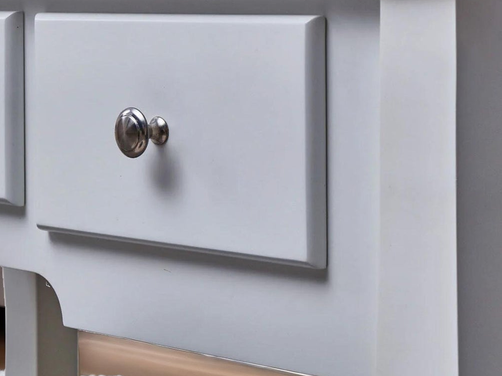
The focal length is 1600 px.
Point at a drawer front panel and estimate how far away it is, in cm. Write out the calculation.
Position in the image: (209, 121)
Endpoints: (38, 100), (324, 160)
Span in the image = √((324 − 38)² + (160 − 100)²) = 292 px
Real span ≈ 13.5 cm
Depth = focal length × real span ÷ span in the image = 1600 × 13.5 ÷ 292 = 74.0 cm
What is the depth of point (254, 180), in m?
0.721
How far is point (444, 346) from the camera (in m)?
0.677
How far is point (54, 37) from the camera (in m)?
0.779
